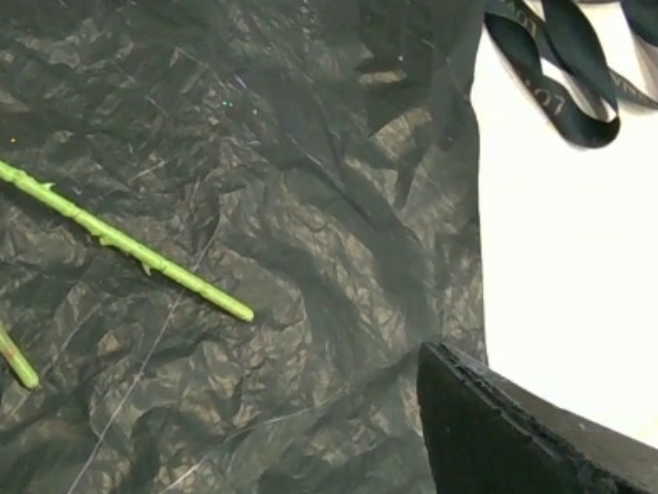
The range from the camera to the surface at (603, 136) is 42 cm.
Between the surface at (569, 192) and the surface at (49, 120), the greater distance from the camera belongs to the surface at (569, 192).
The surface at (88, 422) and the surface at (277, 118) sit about 14 cm from each other.
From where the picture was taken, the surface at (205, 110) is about 28 cm away.
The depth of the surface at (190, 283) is 26 cm.
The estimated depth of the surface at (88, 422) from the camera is 23 cm.
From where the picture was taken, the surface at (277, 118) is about 30 cm away.
